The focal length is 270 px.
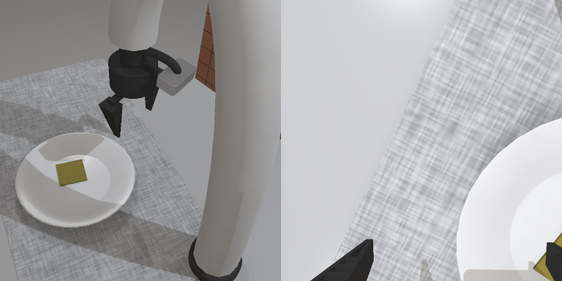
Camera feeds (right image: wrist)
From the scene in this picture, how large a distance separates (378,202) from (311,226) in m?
0.074

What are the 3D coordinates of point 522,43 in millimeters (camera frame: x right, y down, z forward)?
(86, -82, 226)

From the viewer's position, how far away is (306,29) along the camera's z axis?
24.5 cm

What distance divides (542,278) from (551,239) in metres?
0.040

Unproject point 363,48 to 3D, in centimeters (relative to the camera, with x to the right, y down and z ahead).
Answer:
(-5.1, -8.2, 24.2)

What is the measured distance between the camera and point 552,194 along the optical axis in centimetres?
23.7

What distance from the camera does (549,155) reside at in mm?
226

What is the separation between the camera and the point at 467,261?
238mm

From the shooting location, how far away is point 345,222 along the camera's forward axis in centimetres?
26.7

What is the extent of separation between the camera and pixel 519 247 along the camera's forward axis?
24.7cm

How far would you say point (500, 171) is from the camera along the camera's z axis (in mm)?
226

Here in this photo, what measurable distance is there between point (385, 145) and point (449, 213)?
0.088m

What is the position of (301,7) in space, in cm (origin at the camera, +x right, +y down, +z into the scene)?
(-10.5, -11.8, 24.3)

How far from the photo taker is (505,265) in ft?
0.812

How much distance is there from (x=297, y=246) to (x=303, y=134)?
11.4cm

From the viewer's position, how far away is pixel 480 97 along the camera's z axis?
9.29 inches

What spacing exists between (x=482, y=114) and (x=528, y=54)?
0.208ft
